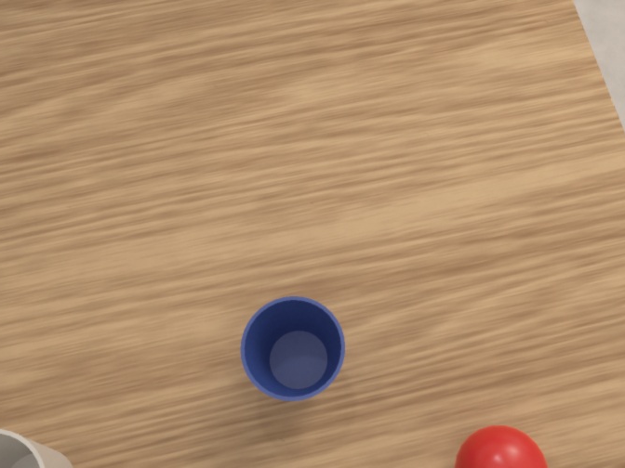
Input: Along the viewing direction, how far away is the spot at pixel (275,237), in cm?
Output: 61 centimeters
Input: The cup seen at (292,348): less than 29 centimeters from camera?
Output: no
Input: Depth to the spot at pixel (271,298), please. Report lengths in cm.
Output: 60 centimeters
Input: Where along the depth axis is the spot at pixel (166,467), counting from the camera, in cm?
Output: 56 centimeters
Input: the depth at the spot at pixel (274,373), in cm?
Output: 57 centimeters
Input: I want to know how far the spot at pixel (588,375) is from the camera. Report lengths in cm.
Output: 56 centimeters
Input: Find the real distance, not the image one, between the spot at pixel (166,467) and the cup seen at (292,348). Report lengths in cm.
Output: 14 centimeters
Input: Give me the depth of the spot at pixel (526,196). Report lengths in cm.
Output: 62 centimeters
